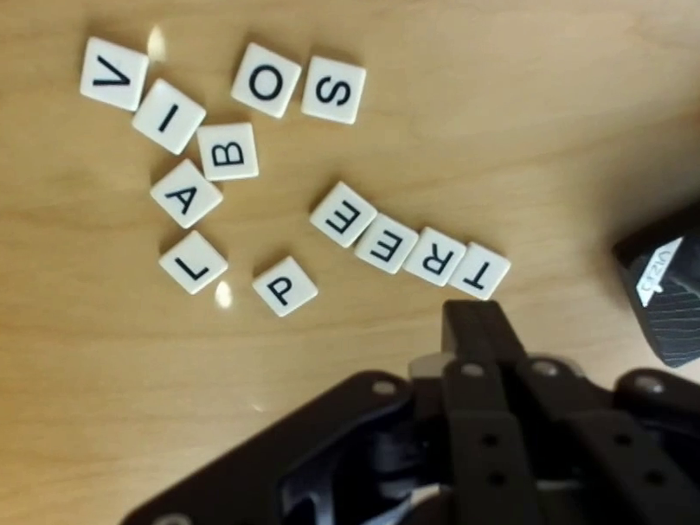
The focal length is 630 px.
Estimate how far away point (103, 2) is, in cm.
19.9
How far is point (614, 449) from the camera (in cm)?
9.5
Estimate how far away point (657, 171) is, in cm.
23.6
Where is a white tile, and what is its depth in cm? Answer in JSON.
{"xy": [112, 72], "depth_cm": 20.4}
